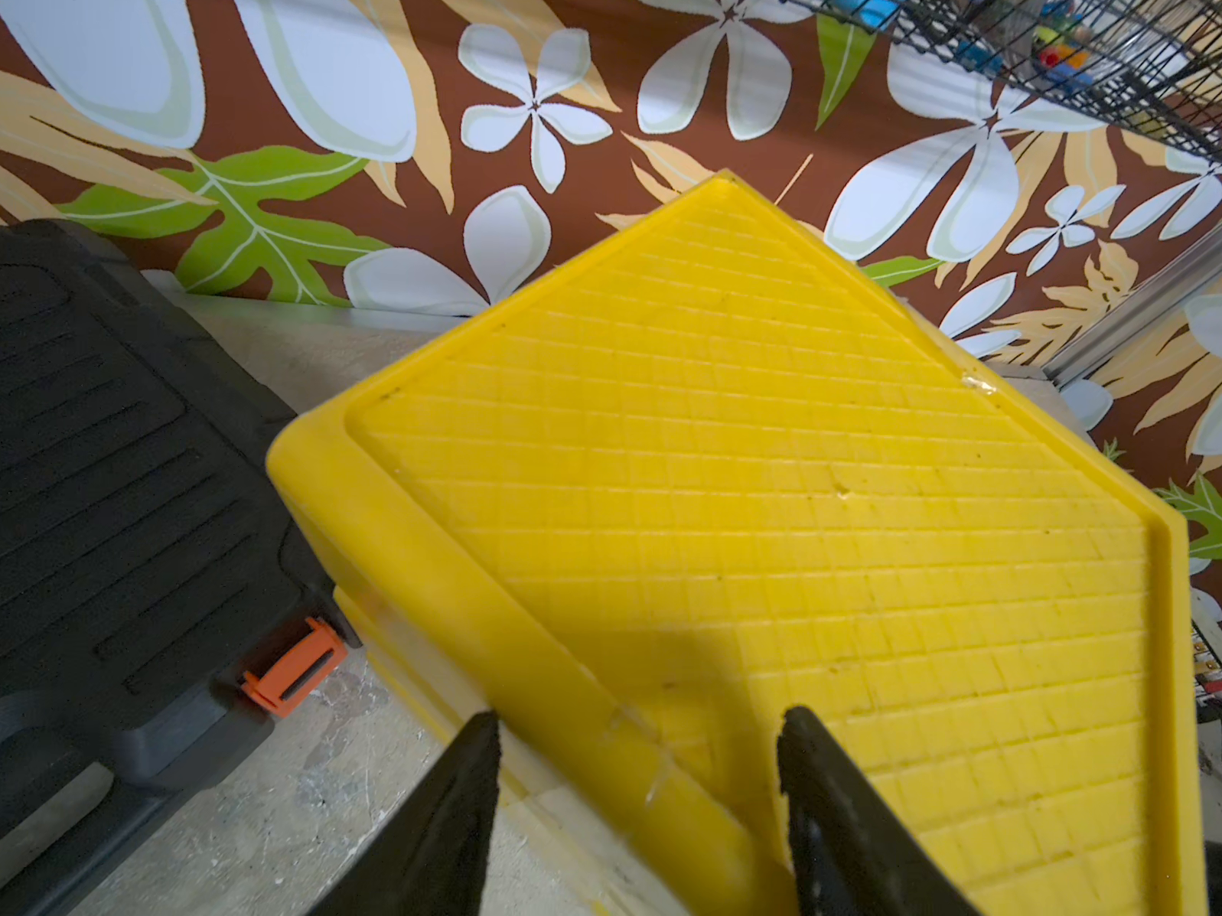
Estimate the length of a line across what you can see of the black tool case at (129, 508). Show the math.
Real size ≈ 26.3 cm
Edge pixels: (129, 265), (129, 850)
Apparent size = 850 - 265 = 585 px
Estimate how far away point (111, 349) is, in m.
0.25
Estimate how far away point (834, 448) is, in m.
0.15
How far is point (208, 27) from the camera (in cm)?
26.7
